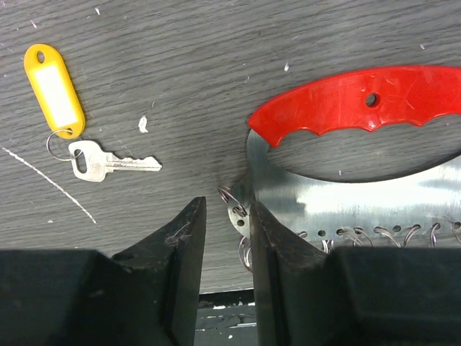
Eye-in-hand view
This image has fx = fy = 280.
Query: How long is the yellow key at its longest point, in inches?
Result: Maybe 2 inches.
